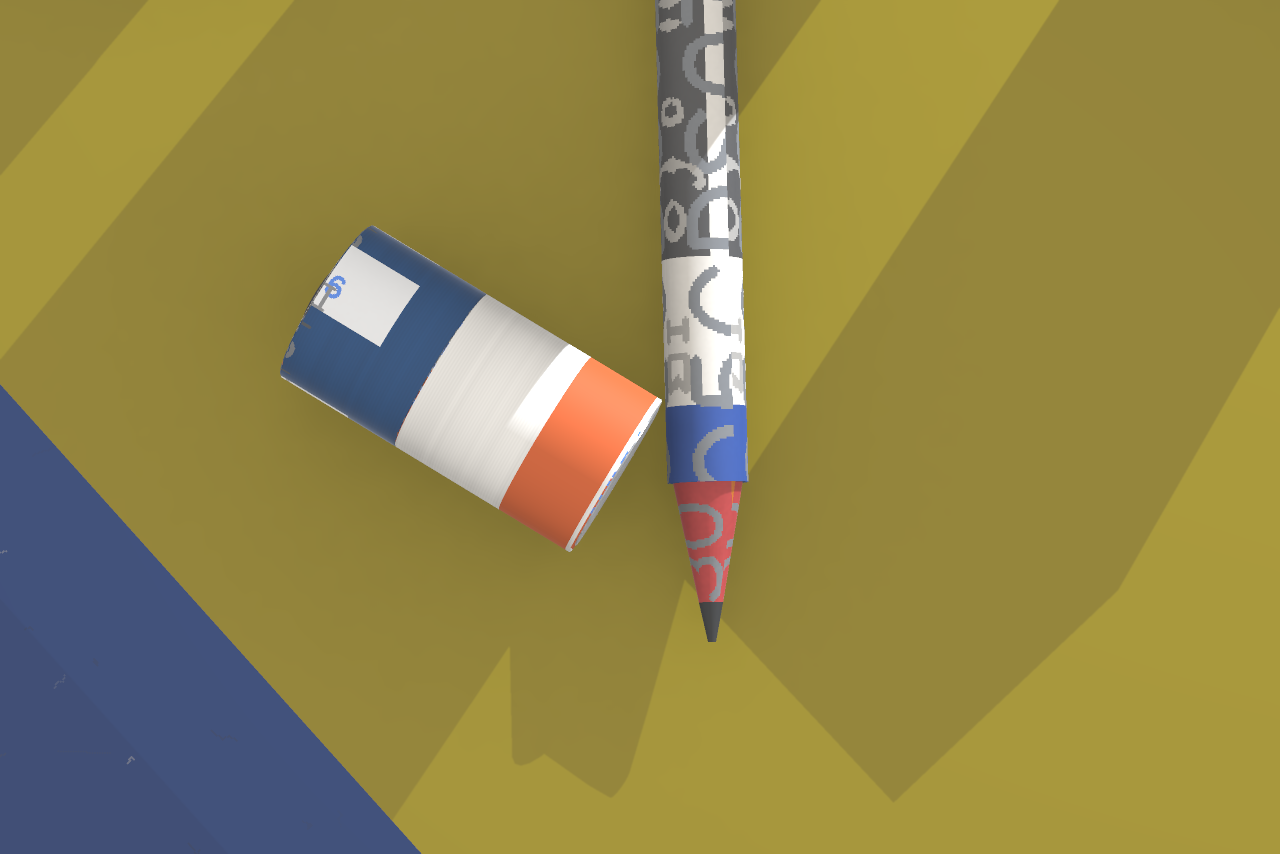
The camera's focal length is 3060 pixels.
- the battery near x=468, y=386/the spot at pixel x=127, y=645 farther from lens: the spot at pixel x=127, y=645
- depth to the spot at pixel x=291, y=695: 45.8 cm
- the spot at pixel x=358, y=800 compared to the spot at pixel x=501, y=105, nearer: the spot at pixel x=501, y=105
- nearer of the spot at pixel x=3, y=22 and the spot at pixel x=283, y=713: the spot at pixel x=3, y=22
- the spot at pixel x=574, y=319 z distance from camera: 46.1 cm
